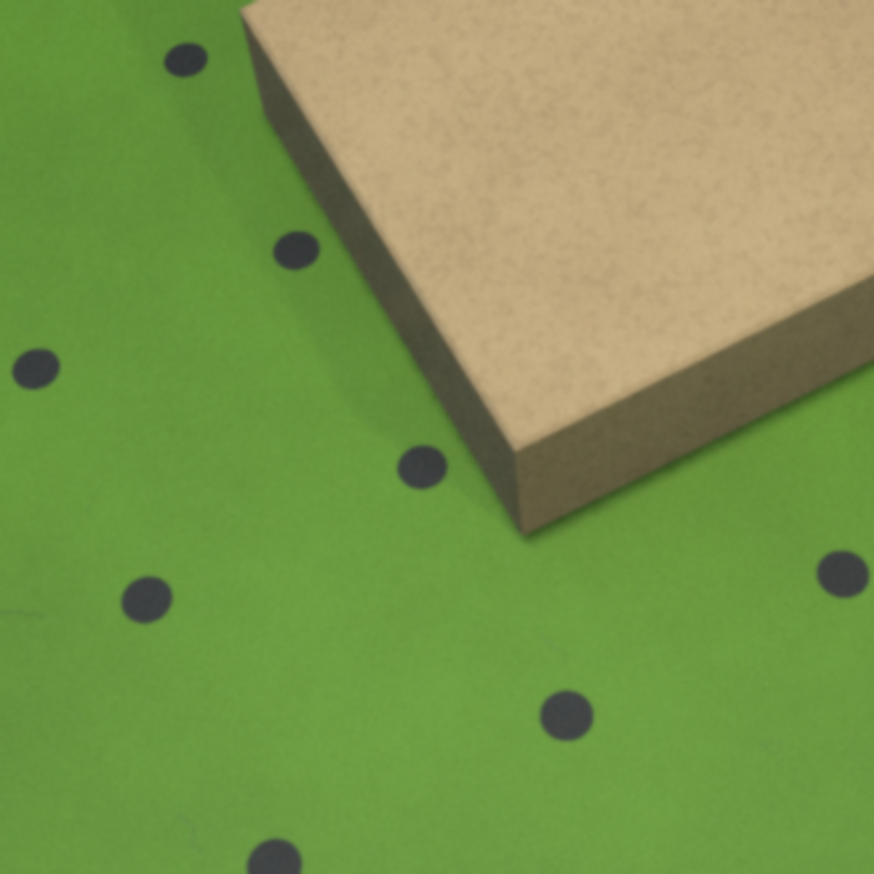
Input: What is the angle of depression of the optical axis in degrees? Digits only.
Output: 60
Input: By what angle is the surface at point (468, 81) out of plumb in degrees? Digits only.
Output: 90
